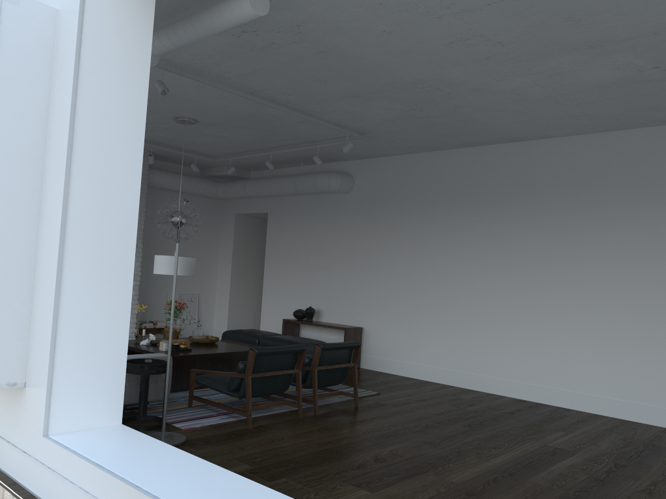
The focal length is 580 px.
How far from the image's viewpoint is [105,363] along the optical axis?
2685mm

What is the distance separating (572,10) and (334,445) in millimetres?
3635

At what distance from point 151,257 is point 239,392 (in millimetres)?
5703

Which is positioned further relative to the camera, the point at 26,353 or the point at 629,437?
the point at 629,437

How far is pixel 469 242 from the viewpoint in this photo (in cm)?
771

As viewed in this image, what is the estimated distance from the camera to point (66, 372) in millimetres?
2552

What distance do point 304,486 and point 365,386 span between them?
12.0 ft

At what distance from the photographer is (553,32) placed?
13.7ft

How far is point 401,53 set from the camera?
474 cm

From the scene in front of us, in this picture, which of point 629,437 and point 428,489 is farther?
point 629,437

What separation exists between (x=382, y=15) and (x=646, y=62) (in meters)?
2.23

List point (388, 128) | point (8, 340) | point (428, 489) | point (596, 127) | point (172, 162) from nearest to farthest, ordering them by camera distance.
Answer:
point (8, 340)
point (428, 489)
point (596, 127)
point (388, 128)
point (172, 162)

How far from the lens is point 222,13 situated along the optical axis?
337 cm

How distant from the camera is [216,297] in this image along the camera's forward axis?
1126 cm

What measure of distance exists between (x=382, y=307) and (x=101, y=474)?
6.04m

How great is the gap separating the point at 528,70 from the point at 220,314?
307 inches

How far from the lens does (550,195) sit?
277 inches

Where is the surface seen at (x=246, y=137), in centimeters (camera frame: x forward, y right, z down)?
(807, -122, -157)

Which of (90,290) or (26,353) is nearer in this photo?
(90,290)

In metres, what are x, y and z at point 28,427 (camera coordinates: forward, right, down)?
(3.45, -1.82, 1.06)

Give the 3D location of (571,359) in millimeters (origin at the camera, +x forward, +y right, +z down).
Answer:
(6723, 2778, 1285)

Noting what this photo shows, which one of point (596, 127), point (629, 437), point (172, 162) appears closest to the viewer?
point (629, 437)

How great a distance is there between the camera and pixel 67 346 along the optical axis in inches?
101
